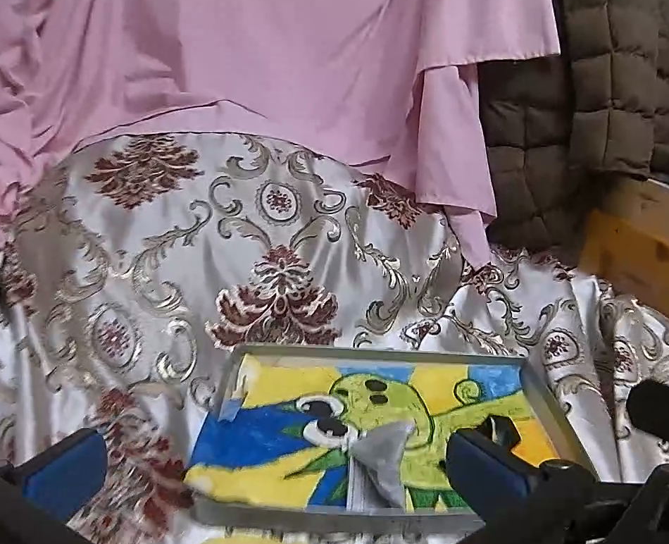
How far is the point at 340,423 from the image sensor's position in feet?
1.74

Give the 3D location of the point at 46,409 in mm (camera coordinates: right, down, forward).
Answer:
(-266, 125, 425)

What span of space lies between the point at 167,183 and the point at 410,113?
18.98 inches

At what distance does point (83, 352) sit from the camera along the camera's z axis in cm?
50.8

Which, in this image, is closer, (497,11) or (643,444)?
(643,444)

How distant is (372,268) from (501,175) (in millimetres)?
320

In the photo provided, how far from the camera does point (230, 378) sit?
21.55 inches

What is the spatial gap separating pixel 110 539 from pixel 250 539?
107 millimetres

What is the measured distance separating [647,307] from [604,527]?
0.64 metres

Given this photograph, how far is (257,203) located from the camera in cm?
70.7

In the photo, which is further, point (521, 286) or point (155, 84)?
point (155, 84)

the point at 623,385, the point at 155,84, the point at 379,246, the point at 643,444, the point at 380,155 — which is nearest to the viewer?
the point at 643,444

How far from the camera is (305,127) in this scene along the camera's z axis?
103.7 centimetres

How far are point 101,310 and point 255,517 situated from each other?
300 millimetres

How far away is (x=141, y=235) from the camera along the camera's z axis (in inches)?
24.46

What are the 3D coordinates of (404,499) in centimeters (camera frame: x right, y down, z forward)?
(5.9, 18.0, 39.2)

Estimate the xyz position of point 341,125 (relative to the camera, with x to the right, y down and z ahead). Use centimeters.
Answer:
(1.9, -30.0, 105.7)

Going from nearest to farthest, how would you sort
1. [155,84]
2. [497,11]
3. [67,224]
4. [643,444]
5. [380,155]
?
[643,444] < [67,224] < [497,11] < [155,84] < [380,155]

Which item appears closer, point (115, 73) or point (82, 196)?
point (82, 196)

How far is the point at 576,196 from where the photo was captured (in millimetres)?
811

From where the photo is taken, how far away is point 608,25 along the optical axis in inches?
26.95

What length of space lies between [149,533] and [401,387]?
1.086 ft

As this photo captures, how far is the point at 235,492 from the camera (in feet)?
1.29
